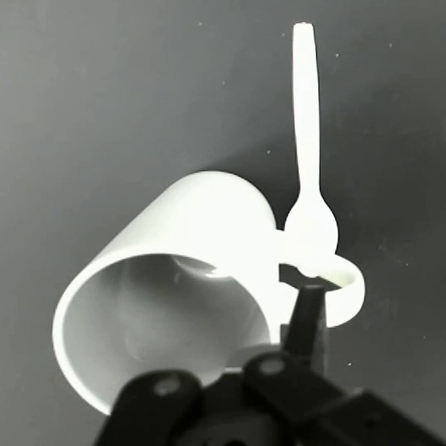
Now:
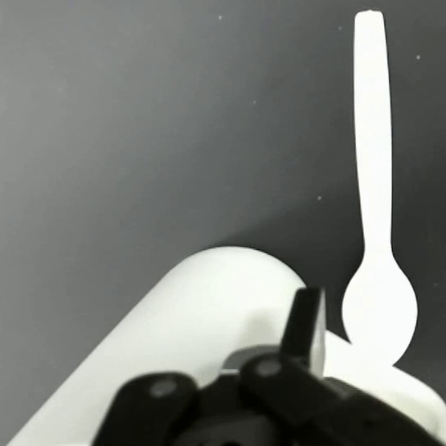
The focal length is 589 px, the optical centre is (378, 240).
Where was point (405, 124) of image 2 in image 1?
[328, 103]
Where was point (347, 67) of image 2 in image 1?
[288, 63]
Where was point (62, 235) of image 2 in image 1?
[79, 177]
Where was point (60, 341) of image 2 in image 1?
[74, 257]
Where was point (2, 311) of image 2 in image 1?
[31, 233]
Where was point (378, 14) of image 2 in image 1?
[310, 26]
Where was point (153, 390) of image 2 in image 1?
on the gripper
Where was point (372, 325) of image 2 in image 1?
[305, 247]
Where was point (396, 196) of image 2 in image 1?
[323, 154]
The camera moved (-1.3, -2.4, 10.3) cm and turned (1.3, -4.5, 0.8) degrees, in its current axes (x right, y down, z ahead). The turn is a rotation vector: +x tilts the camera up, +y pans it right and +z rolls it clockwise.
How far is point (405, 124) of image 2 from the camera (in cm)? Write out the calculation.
In image 1: (328, 103)
Lens distortion: small
With the camera's turn undone = (328, 103) rotated by (-1.3, 4.5, -0.8) degrees = (373, 118)
Disparity in x = 373 − 405 = -32 px
Pixels from centre = 373 − 378 = -5 px
Depth = (focal length × move right − pixels from centre × move ahead) / disparity = (589 × (-1.3) − (-5) × 10.3) / (-32) = (-765.7 − (-51.5)) / (-32) = -714.2 / (-32) = 22.3 cm
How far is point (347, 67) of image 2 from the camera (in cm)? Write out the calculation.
In image 1: (288, 63)
Lens distortion: small
With the camera's turn undone = (288, 63) rotated by (-1.3, 4.5, -0.8) degrees = (333, 80)
Disparity in x = 333 − 347 = -14 px
Pixels from centre = 333 − 378 = -45 px
Depth = (focal length × move right − pixels from centre × move ahead) / disparity = (589 × (-1.3) − (-45) × 10.3) / (-14) = (-765.7 − (-463.5)) / (-14) = -302.2 / (-14) = 21.6 cm
